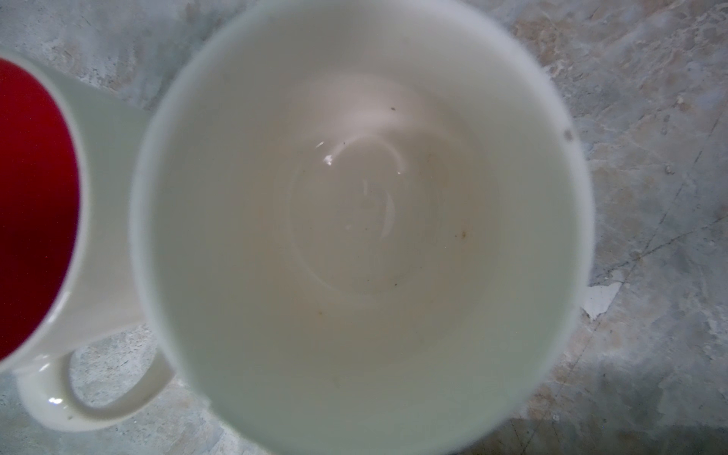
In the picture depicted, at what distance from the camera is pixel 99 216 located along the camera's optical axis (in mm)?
65

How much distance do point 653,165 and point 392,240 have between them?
0.13 meters

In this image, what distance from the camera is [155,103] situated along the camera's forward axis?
0.15 meters

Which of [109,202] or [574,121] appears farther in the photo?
[574,121]

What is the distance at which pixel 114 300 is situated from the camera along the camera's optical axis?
74 mm

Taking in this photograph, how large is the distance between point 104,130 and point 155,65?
121 mm

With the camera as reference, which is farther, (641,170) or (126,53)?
(126,53)

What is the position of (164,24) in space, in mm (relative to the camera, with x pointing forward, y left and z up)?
(154, 126, 112)

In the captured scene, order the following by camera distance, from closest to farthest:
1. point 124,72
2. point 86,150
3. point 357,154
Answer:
point 86,150
point 357,154
point 124,72

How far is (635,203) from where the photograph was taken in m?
0.13

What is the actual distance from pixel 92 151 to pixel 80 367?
16.5cm

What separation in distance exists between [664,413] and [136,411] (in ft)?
0.77

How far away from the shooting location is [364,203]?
0.13 m

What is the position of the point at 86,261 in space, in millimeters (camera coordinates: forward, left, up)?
(64, 72, -9)

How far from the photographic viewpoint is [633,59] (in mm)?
129

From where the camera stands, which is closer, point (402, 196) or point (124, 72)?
point (402, 196)

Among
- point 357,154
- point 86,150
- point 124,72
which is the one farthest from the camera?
point 124,72

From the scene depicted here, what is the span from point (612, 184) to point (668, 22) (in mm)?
82

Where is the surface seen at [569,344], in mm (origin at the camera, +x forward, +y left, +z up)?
(127, -97, -56)

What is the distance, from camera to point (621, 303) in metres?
0.13

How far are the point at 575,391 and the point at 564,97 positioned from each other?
138 millimetres

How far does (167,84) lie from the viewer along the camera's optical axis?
15.2cm

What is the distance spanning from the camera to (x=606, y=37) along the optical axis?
0.428 feet
